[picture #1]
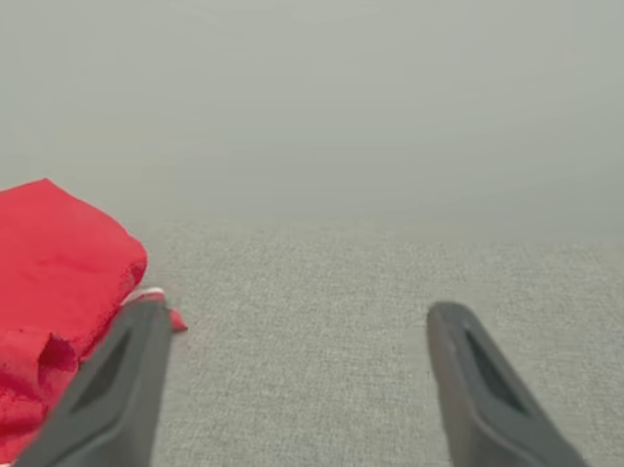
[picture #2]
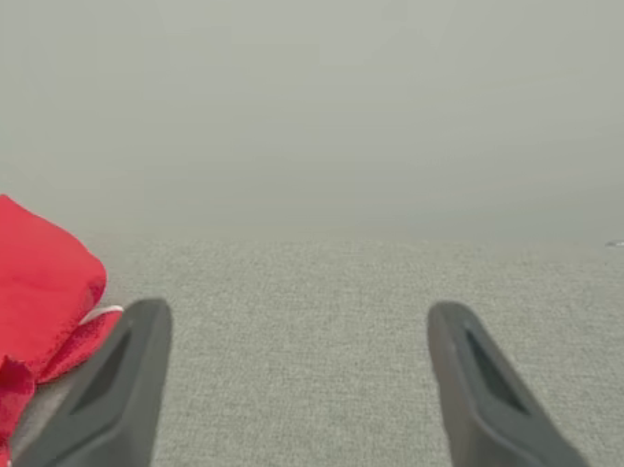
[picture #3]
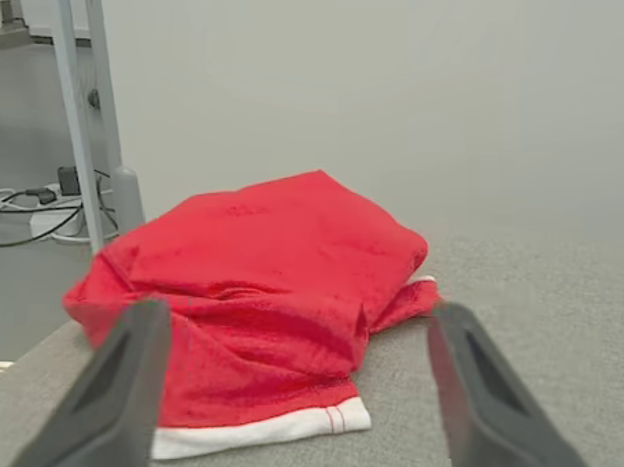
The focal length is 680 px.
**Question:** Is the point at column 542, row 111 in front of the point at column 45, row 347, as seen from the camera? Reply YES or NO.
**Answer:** NO

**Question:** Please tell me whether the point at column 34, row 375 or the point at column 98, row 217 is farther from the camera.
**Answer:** the point at column 98, row 217

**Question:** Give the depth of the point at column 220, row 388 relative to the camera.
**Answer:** 28.9 centimetres

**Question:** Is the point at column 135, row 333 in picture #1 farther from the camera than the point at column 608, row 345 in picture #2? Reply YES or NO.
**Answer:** NO

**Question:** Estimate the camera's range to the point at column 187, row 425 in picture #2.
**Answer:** 28.5 centimetres

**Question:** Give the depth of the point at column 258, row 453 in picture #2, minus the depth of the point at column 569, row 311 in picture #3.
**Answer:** -10.8 centimetres

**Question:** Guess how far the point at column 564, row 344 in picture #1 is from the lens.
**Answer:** 32.1 centimetres

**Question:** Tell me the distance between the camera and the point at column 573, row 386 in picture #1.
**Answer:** 29.1 centimetres

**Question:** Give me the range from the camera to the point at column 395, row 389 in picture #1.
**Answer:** 29.5 centimetres

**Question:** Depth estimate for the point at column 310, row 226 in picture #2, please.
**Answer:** 79.0 centimetres

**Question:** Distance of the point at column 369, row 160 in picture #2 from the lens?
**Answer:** 75.7 centimetres

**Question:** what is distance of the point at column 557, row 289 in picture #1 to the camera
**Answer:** 37.1 centimetres

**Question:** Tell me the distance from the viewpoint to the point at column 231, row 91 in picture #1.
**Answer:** 76.3 centimetres

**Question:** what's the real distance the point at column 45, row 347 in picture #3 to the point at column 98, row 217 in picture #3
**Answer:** 83.7 centimetres

